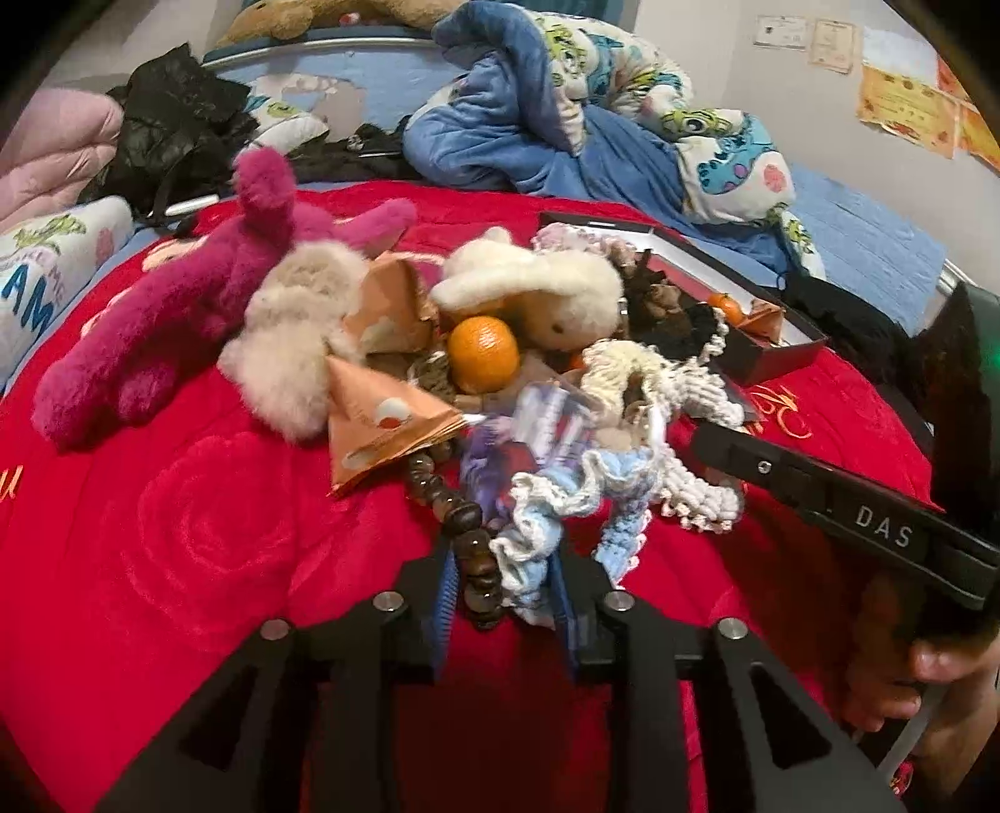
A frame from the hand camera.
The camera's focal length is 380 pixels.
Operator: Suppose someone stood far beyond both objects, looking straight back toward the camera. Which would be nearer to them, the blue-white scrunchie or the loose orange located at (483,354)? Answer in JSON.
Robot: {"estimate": "the loose orange"}
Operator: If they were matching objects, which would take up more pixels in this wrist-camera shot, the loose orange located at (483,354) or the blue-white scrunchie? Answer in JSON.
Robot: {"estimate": "the blue-white scrunchie"}
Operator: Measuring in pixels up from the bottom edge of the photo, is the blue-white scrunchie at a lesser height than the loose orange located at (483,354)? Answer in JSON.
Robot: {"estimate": "yes"}
